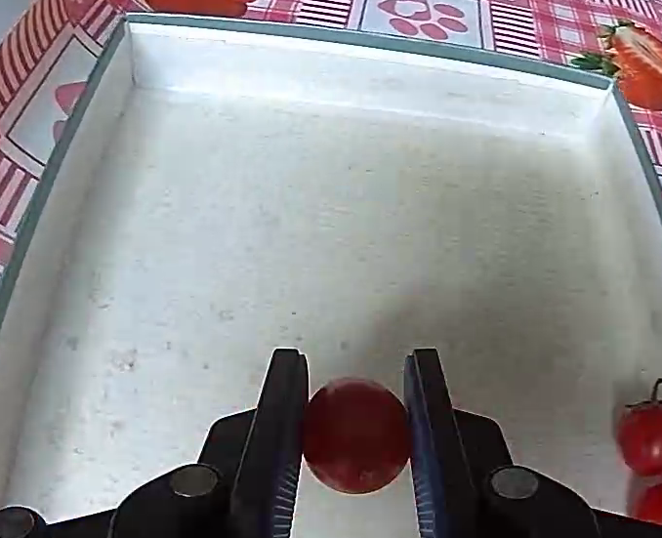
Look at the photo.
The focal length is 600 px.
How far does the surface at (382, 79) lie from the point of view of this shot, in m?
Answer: That's 0.235 m.
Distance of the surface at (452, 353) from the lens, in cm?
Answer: Approximately 18.8 cm.
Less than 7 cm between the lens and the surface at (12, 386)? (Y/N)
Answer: N
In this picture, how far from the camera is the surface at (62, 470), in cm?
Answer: Around 15.5 cm.
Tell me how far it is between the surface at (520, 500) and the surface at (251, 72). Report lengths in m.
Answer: approx 0.204 m
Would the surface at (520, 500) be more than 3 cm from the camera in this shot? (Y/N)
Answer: Y
